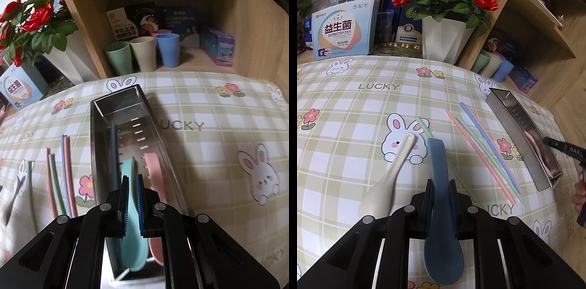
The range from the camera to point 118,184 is 17.2 cm.
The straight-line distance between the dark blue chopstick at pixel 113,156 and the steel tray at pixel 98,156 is 3.1 cm.
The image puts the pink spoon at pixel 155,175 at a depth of 16.4 cm.
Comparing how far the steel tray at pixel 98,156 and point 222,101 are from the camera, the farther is point 222,101.
